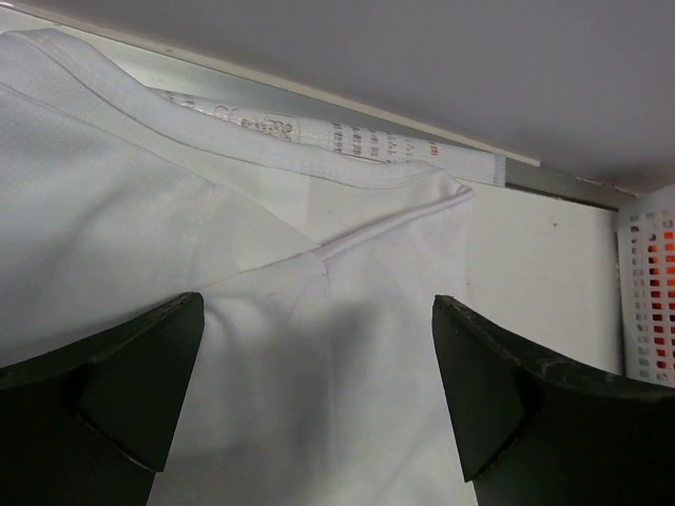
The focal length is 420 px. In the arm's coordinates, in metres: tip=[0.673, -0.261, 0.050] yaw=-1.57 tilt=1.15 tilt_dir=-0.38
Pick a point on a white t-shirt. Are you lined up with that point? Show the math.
White t-shirt: pixel (139, 199)
Going straight down, the gripper lands at: (273, 304)
Error right in the picture: about -0.054 m
Error up in the picture: about 0.036 m
Picture right, in the arm's axes = (cos(yaw), sin(yaw)) = (cos(-1.57), sin(-1.57)) = (0.001, -1.000)
Picture up, in the arm's axes = (-sin(yaw), cos(yaw)) = (1.000, 0.001)
Move = error right * picture right + error up * picture up = -0.054 * (0.001, -1.000) + 0.036 * (1.000, 0.001) = (0.036, 0.054) m
Goal = tip + move = (0.673, -0.261) + (0.036, 0.054) = (0.709, -0.207) m
Length of the move = sqrt(0.036^2 + 0.054^2) = 0.065 m
Lined up (within 0.02 m)? 0.065 >= 0.02, so no
